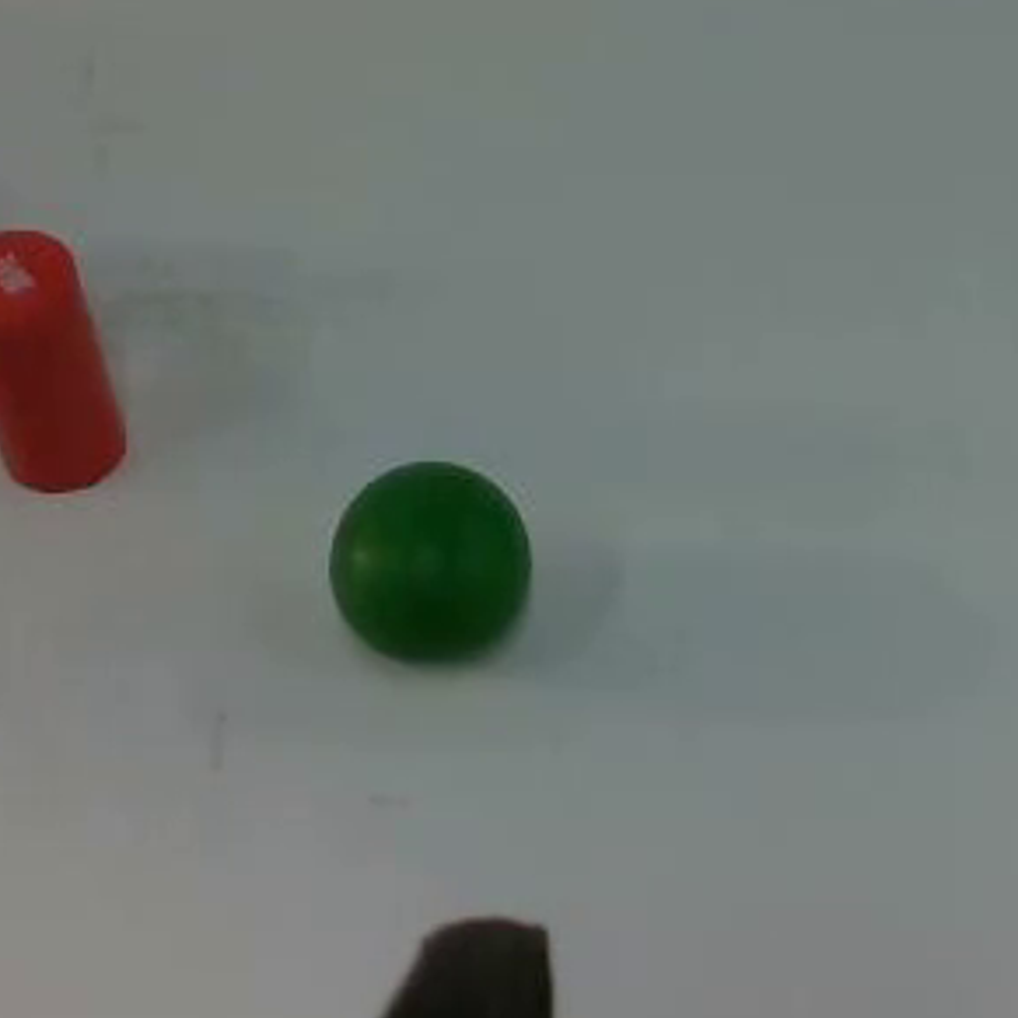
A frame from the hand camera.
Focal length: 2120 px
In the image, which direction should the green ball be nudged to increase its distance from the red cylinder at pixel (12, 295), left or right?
right
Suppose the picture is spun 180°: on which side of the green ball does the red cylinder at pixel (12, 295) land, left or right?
right
